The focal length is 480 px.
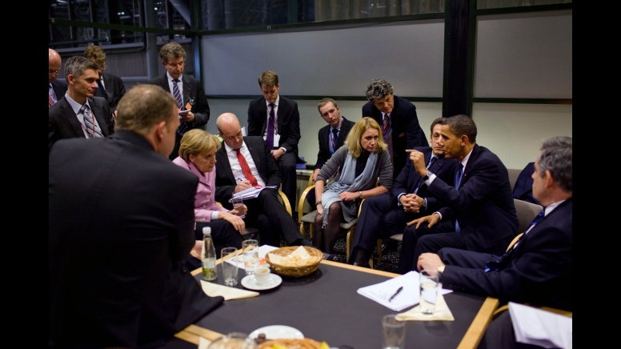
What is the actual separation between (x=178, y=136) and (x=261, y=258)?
8.72ft

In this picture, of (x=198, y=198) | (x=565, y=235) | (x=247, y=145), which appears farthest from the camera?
(x=247, y=145)

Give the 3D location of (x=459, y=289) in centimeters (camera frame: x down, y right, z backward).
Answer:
(50, 66, -210)

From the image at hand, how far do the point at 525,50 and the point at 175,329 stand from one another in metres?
3.95

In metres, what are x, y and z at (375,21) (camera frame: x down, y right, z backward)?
(-1.60, 0.68, -4.97)

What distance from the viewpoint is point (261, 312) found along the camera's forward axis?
1.93m

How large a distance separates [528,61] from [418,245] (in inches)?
88.5

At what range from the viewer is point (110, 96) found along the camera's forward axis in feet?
14.4

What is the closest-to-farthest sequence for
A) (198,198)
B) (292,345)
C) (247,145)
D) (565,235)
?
1. (292,345)
2. (565,235)
3. (198,198)
4. (247,145)

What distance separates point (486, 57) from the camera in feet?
14.8

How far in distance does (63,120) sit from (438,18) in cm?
343

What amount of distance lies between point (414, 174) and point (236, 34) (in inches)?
125

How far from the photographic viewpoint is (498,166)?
304 cm

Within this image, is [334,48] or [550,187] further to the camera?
[334,48]

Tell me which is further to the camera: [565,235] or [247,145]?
[247,145]

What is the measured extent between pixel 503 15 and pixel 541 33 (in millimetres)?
365

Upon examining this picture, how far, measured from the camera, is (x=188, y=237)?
1719 mm

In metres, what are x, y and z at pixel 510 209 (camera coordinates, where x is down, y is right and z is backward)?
(0.22, 1.28, -3.05)

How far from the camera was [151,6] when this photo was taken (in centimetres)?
581

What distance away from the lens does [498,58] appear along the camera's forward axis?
447cm

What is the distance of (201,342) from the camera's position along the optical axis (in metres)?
1.63

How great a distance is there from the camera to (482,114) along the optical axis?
15.1 feet

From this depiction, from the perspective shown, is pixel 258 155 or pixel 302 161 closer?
pixel 258 155
